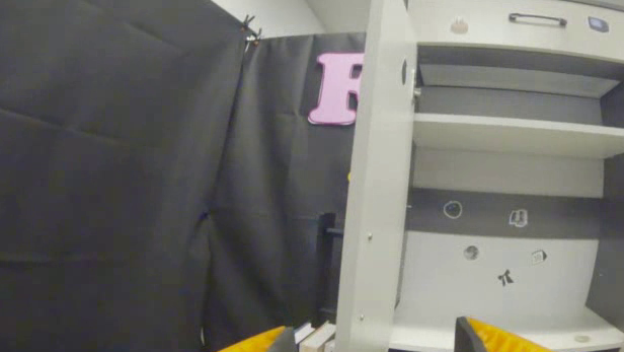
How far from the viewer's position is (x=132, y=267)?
0.886 metres

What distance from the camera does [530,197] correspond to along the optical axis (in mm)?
562

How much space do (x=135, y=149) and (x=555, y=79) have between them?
3.749 feet

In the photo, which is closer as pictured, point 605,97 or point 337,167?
point 605,97

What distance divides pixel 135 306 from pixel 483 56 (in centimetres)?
120.8

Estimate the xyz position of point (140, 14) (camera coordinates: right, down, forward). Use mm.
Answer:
(-615, -595, 860)

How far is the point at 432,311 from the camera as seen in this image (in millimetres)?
587

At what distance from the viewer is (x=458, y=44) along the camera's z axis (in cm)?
44.2

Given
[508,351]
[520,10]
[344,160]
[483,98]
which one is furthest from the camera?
[344,160]

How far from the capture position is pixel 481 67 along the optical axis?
20.15 inches

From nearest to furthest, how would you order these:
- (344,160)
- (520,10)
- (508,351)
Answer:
(508,351)
(520,10)
(344,160)

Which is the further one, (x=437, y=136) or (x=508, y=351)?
(x=437, y=136)

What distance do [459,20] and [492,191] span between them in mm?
387

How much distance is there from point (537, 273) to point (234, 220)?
86.3cm

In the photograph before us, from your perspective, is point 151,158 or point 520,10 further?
point 151,158

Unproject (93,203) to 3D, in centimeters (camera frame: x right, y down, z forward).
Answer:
(-66.1, 9.6, 80.7)

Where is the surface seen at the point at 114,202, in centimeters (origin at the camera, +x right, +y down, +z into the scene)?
(-61.4, 9.5, 86.6)

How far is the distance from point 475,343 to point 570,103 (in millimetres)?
736

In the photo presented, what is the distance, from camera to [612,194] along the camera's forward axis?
0.440 m

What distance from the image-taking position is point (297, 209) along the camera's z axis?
0.957m

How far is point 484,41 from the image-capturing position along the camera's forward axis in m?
0.422

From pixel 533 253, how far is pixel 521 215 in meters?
0.100

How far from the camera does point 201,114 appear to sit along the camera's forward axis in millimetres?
1087
